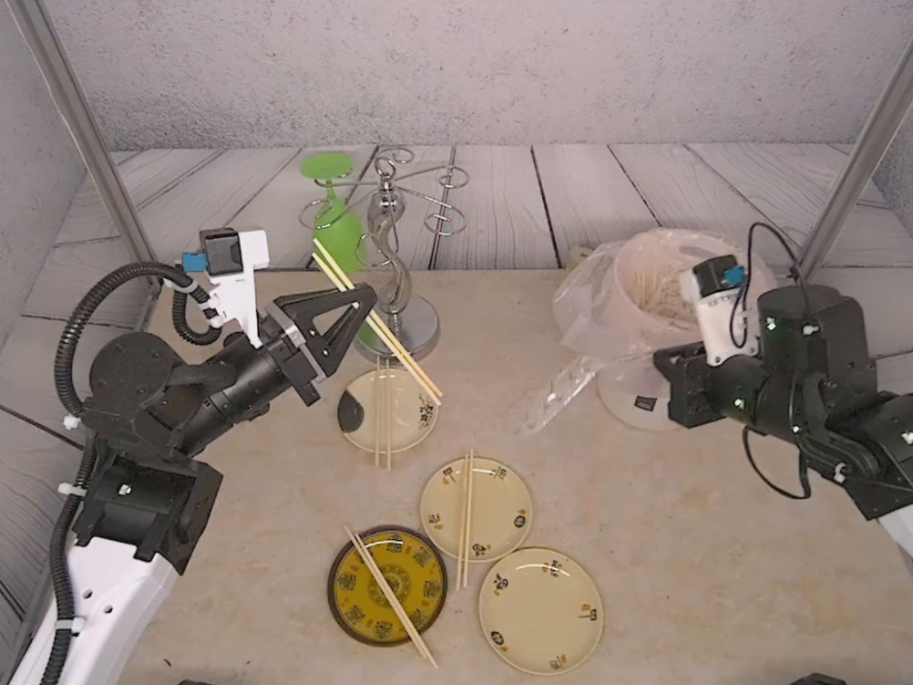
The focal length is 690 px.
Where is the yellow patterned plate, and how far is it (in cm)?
(413, 571), 88.6 cm
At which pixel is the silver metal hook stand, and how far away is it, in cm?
(392, 173), 91.0 cm
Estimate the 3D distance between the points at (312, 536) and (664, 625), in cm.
46.3
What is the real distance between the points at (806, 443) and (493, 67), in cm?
69.2
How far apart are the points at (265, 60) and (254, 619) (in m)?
0.750
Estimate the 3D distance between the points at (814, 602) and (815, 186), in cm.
65.8
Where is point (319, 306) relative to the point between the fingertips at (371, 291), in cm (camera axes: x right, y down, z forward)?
-3.9, 1.4, -3.2
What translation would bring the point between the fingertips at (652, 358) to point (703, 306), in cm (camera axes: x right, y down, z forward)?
1.6, -5.2, -9.6
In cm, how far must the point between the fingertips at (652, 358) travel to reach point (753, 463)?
14.9
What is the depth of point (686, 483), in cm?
96.7
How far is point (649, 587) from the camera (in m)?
0.878
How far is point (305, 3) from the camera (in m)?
0.913
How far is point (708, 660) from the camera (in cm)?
81.7
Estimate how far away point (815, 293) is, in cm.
51.3
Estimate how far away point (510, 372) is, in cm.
110.1
